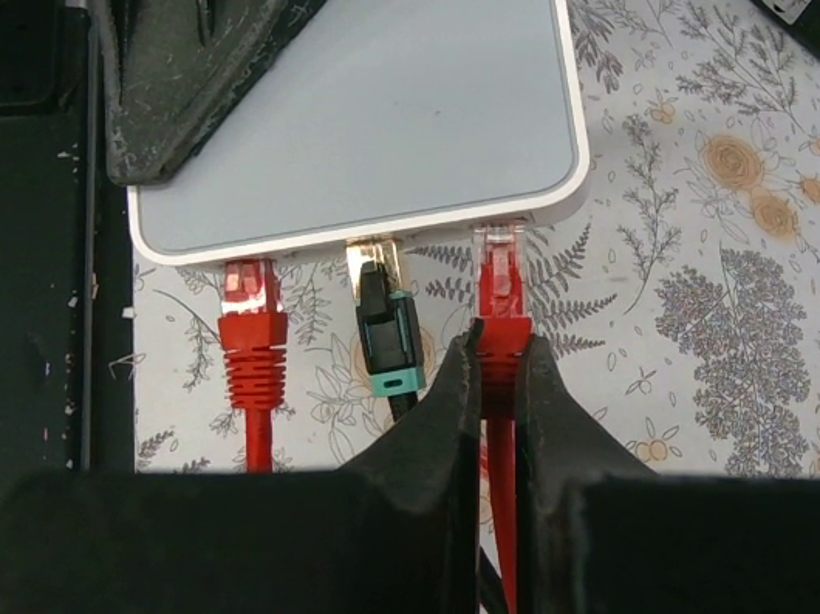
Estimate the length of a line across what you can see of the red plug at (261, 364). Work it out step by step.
Physical span ≈ 1.2 cm
Endpoints: (226, 364), (283, 364)
Apparent span = 283 − 226 = 57 px
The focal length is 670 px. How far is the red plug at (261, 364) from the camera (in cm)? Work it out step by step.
Depth = focal length × physical span ÷ apparent span = 670 × 1.2 ÷ 57 = 14.1 cm
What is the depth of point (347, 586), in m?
0.03
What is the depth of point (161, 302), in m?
0.31
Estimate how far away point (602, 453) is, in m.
0.08
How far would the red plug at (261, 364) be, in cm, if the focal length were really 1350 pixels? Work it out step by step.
Depth = focal length × physical span ÷ apparent span = 1350 × 1.2 ÷ 57 = 28.4 cm
